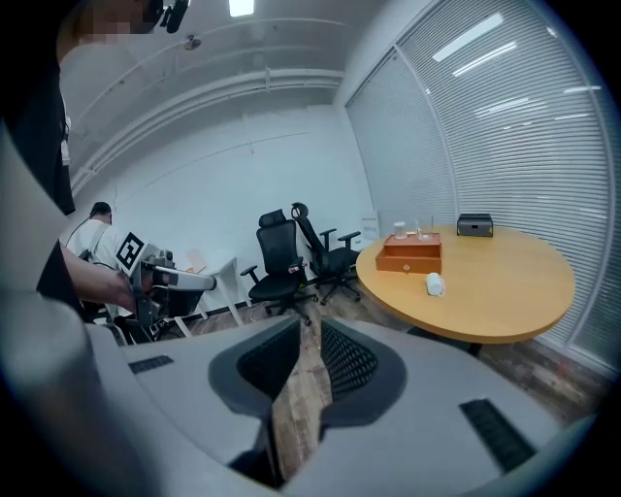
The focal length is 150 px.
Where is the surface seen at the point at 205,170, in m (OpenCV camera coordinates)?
(-1.411, -0.988, 1.562)

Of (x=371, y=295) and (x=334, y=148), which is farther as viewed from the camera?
(x=334, y=148)

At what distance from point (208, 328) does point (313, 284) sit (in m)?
1.572

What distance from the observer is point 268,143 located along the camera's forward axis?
167.8 centimetres

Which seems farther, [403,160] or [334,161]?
[334,161]

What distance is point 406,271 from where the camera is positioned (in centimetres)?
47.8

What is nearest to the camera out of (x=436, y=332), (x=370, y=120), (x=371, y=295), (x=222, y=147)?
(x=436, y=332)

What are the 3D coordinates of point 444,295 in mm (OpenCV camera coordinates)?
(362, 138, 305)

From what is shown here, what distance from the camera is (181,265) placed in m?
1.639

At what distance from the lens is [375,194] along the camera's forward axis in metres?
1.755

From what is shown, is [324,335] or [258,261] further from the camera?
[258,261]

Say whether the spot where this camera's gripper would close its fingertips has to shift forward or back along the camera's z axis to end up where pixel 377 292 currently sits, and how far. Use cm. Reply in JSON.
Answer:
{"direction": "forward", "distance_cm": 31.5}

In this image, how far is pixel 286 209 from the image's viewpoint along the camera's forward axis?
184.2 cm

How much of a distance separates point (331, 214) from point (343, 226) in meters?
0.245

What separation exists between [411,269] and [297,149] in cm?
195.8

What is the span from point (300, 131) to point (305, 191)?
0.886 m

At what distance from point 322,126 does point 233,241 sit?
2027 mm

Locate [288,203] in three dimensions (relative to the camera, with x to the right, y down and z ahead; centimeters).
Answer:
(-29.8, -53.7, 183.6)

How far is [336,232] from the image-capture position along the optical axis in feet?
6.594

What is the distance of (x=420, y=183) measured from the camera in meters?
1.091

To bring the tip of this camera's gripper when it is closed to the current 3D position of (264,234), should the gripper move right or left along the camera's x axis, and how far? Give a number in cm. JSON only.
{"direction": "left", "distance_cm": 55.7}

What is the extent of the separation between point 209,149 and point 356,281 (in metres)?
2.690

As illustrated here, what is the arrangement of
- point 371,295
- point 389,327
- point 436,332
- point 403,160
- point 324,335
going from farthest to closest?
point 403,160 > point 389,327 > point 371,295 > point 436,332 > point 324,335

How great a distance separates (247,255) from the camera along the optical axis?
5.999 ft

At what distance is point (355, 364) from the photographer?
0.069 metres

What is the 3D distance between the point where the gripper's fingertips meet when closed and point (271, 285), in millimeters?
1395

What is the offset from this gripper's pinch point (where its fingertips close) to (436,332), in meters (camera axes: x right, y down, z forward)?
(0.282, 0.141, 0.129)
